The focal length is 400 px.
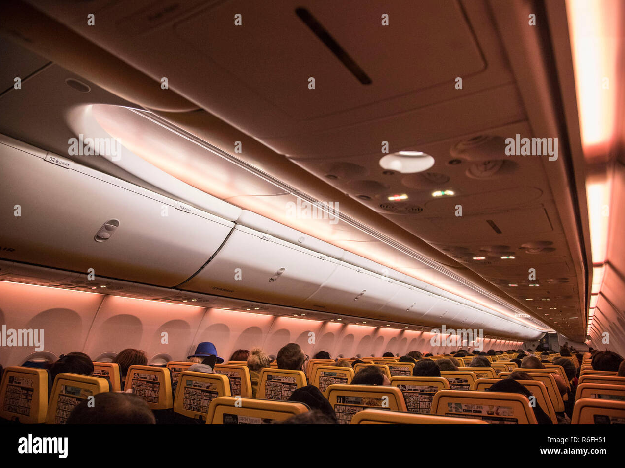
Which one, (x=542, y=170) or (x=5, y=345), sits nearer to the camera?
(x=542, y=170)

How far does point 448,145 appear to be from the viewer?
122 inches

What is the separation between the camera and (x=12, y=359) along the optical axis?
6978mm

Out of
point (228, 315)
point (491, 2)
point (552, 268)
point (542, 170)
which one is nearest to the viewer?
point (491, 2)

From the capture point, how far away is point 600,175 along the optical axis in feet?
15.3

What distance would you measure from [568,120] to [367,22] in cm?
188

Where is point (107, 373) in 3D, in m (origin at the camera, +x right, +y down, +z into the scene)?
(-2.46, 1.67, 4.85)

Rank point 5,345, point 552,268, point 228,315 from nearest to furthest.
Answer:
point 5,345 → point 552,268 → point 228,315

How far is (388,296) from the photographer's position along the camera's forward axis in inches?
473

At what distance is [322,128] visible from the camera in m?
2.88

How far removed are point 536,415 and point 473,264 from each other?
210 inches

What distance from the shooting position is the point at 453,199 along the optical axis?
4473mm

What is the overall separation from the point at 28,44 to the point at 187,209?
321 centimetres

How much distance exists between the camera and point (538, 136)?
116 inches

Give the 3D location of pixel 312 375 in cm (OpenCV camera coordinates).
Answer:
(1, 210, 598)

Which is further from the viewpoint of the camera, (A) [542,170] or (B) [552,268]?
(B) [552,268]

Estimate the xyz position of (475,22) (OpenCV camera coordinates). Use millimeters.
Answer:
(752, -976, 1864)

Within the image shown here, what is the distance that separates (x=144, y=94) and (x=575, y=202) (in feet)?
15.5

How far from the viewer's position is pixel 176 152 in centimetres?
480

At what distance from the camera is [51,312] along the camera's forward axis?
7.45 m

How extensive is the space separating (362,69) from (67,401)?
2967 millimetres

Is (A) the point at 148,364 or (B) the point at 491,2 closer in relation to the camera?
(B) the point at 491,2
